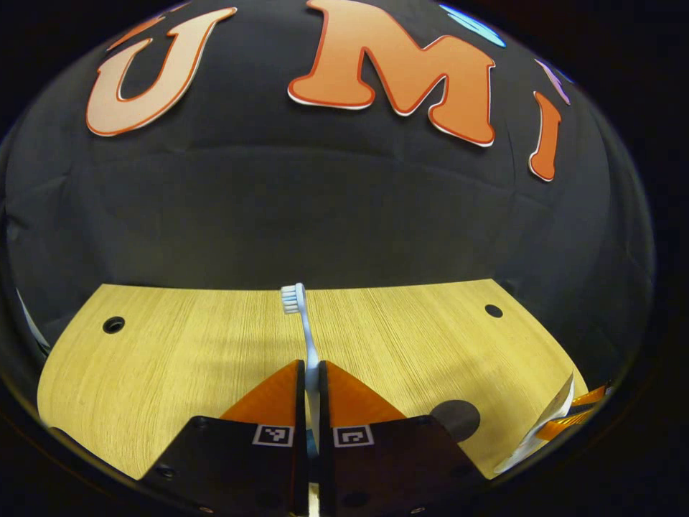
depth from camera for point (407, 317)
Roughly is fine. Don't use digits.
=> Thirty-nine centimetres
For this image, determine the depth of point (370, 309). Roughly is fine. Don't use digits.
=> Forty centimetres
Camera distance of point (242, 239)? Roughly is fine. Don't use digits.
=> Thirty-four centimetres
